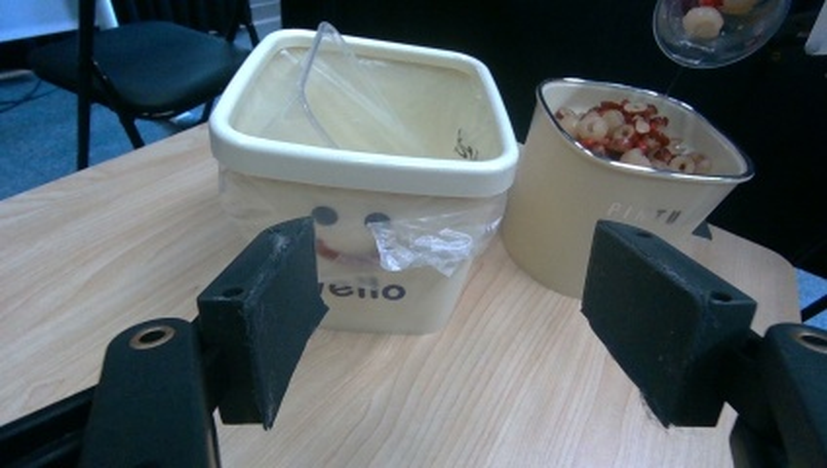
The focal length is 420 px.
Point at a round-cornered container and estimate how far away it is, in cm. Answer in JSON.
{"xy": [406, 209], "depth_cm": 21.5}
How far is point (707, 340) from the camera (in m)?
0.069
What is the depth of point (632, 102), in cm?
36.0
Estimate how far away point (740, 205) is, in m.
0.823
